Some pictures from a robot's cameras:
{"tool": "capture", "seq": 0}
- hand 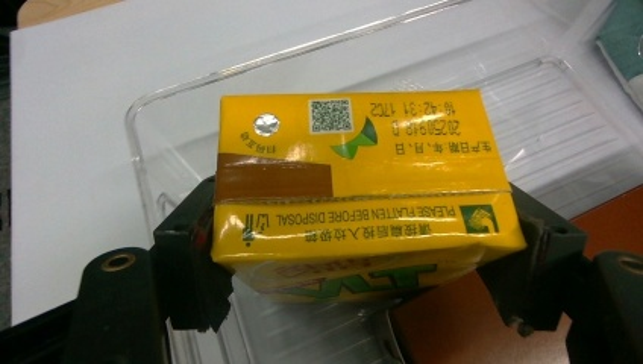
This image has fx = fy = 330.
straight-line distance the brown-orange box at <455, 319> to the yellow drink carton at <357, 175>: 7 cm.
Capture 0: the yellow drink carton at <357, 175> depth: 7 cm.
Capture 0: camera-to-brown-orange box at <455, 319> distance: 11 cm.
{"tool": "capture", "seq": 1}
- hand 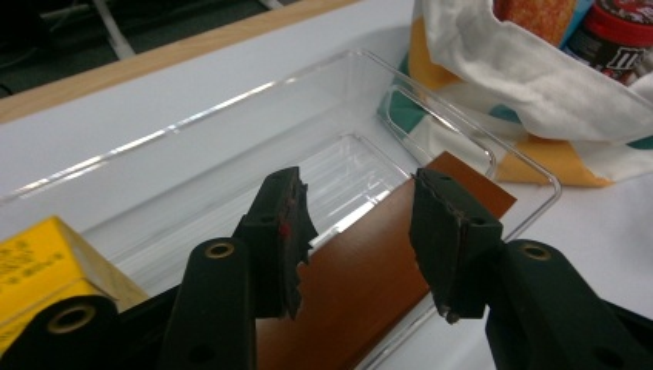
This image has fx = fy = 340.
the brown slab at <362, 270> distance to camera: 15 cm.
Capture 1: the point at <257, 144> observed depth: 28 cm.
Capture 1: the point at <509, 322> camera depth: 6 cm.
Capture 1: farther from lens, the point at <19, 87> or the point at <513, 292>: The point at <19, 87>.
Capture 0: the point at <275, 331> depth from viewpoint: 16 cm.
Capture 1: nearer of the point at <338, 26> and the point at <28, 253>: The point at <28, 253>.
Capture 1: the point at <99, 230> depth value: 23 cm.
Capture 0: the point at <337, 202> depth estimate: 7 cm.
